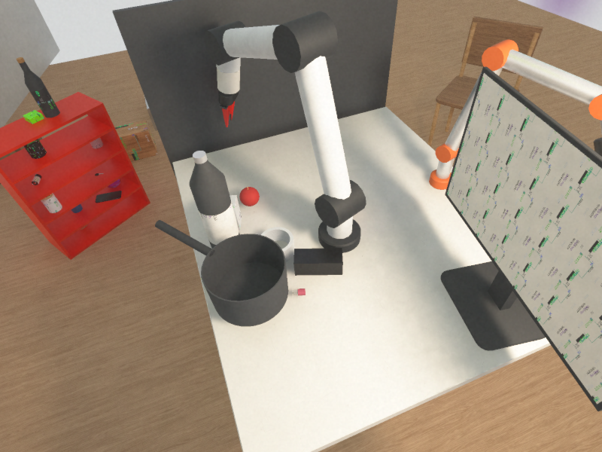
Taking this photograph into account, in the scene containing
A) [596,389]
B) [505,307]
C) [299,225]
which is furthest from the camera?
[299,225]

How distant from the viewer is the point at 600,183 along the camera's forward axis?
553 millimetres

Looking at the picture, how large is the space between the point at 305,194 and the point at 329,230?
0.22 metres

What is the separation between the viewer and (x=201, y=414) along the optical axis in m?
1.67

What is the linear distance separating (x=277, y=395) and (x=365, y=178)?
74.3cm

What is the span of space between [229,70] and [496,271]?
3.002 feet

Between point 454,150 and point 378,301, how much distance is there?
508 mm

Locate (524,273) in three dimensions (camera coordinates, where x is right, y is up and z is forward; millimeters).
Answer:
(451, -97, 759)

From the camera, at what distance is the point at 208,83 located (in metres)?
1.25

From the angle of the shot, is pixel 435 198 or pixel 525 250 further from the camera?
pixel 435 198

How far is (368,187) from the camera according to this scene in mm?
1221

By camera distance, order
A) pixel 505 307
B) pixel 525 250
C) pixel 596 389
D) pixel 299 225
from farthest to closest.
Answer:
1. pixel 299 225
2. pixel 505 307
3. pixel 525 250
4. pixel 596 389

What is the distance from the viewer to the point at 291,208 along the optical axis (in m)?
1.17

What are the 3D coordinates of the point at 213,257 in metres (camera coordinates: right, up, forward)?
(-0.219, -0.078, 0.935)

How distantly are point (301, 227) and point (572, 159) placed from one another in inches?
26.90

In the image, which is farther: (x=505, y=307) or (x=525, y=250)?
(x=505, y=307)

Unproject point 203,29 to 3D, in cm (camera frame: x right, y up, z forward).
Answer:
(-29.6, 59.5, 113.8)

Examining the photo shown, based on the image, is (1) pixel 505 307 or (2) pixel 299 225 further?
(2) pixel 299 225

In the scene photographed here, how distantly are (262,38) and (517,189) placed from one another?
62.6 cm

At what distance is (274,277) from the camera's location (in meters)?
0.99

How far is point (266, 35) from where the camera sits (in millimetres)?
829

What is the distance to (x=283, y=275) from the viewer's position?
86.0cm

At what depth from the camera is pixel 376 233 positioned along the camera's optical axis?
3.545 ft
